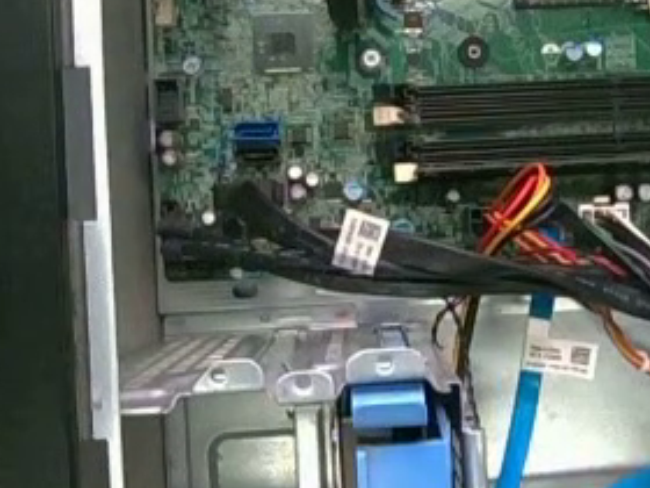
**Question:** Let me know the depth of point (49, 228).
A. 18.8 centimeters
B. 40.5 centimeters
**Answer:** A

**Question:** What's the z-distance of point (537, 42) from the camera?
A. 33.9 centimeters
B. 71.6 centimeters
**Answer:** A

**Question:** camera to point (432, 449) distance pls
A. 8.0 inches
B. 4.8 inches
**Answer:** A

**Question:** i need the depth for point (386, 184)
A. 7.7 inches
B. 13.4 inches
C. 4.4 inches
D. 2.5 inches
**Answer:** B

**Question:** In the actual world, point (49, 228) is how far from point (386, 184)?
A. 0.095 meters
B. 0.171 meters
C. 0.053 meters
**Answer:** B

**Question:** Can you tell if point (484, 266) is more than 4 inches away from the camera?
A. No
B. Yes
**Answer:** B

